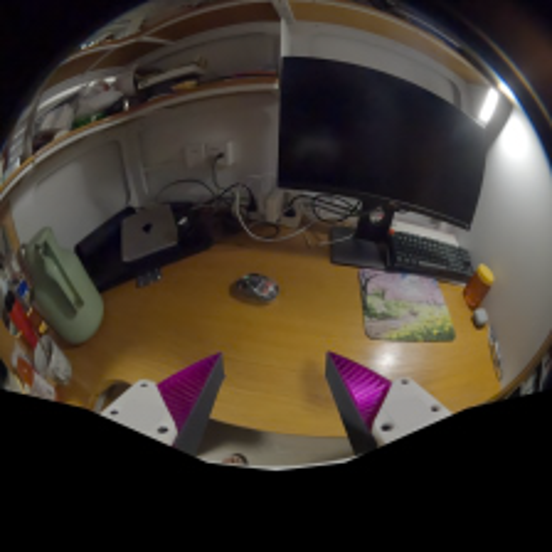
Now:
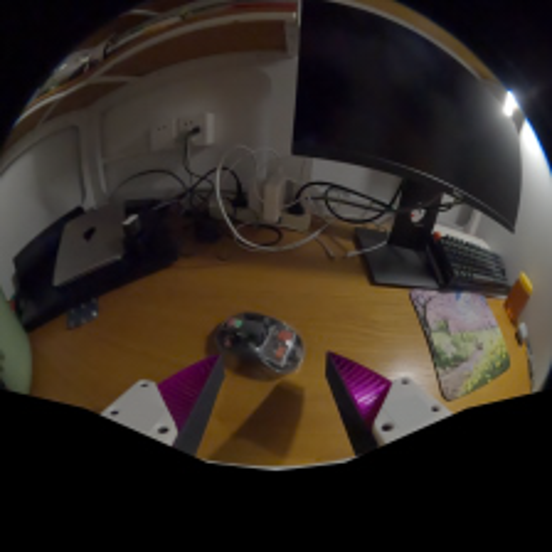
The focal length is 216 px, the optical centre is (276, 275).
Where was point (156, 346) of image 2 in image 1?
[201, 291]
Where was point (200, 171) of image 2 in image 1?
[225, 185]
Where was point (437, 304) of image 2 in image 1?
[380, 279]
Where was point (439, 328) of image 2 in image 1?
[375, 294]
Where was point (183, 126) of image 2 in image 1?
[210, 151]
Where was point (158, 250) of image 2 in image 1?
[200, 239]
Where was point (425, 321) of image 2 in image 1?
[364, 288]
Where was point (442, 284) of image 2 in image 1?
[389, 266]
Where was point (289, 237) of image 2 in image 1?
[284, 232]
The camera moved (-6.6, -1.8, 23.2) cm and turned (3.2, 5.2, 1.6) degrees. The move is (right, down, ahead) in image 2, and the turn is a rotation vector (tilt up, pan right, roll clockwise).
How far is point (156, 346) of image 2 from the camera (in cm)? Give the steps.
Same point in image 1: (201, 291)
Lens distortion: too large to triangulate
Depth by eye: about 22.4 cm
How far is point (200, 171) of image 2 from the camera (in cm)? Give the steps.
Same point in image 1: (225, 185)
Lens distortion: too large to triangulate
Depth by eye: about 50.3 cm
